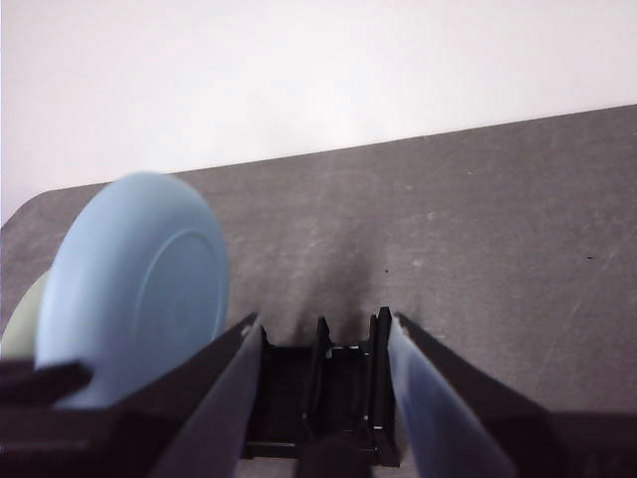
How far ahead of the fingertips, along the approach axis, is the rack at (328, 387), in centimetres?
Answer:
26.2 centimetres from the fingertips.
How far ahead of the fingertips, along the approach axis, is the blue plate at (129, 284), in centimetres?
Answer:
13.7 centimetres from the fingertips.
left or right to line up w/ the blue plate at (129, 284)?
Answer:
Going by the photo, left.
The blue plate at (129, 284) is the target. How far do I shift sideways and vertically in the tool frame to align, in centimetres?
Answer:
Go 12.2 centimetres to the left and 5.6 centimetres down.
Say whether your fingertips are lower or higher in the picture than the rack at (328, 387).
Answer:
In the picture, the fingertips appear higher than the rack at (328, 387).
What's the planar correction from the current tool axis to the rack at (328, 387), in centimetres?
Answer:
The sideways and vertical offset from the gripper's axis to the rack at (328, 387) is 0.3 centimetres to the right and 24.1 centimetres down.
